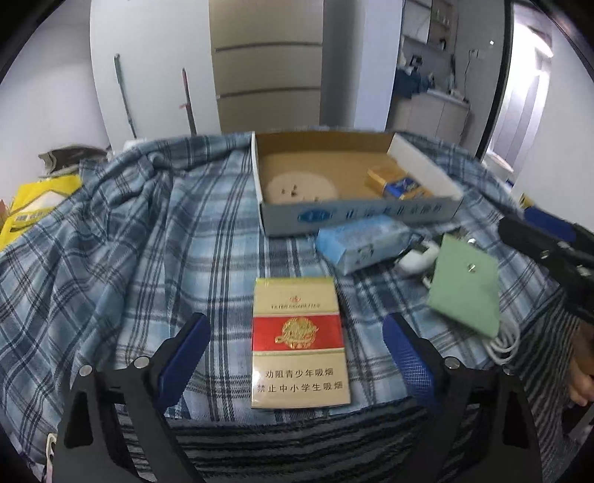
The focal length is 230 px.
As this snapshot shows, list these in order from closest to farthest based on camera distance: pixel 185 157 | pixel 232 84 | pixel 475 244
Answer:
1. pixel 475 244
2. pixel 185 157
3. pixel 232 84

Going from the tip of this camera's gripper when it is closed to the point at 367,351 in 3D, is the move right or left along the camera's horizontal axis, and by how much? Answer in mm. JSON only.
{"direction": "right", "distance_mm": 49}

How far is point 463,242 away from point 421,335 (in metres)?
0.108

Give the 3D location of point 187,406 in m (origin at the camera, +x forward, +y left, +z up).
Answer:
(0.110, 0.071, -0.101)

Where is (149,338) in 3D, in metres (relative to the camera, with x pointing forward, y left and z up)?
(0.141, 0.114, -0.068)

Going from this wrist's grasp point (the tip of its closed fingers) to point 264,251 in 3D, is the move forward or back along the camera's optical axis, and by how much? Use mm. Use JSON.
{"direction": "forward", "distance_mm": 75}

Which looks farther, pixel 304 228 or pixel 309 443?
pixel 304 228

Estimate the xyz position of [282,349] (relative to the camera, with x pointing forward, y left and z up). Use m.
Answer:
(0.125, 0.009, -0.058)

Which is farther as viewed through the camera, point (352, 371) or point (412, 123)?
point (412, 123)

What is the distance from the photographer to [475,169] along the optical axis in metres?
0.302

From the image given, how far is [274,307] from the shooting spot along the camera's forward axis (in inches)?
5.67

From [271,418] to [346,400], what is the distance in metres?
0.049

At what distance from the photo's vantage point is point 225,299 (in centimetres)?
17.2

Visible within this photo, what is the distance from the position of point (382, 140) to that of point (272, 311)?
344 millimetres

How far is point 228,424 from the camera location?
0.092 m

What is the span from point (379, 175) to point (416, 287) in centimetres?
15.5

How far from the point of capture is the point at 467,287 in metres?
0.146

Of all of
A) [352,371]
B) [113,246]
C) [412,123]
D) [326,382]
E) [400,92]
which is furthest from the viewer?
[412,123]

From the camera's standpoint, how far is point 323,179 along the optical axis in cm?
25.2

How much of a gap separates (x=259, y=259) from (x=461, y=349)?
0.635ft

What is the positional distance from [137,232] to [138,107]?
1615 millimetres

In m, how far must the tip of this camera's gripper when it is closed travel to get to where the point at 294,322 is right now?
0.012

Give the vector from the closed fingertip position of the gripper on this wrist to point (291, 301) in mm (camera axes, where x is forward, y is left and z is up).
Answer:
(16, 3, 2)

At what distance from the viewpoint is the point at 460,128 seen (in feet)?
4.238

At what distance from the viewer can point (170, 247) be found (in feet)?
0.594

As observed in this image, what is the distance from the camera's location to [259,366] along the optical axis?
117mm

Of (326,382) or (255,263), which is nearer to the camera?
(326,382)
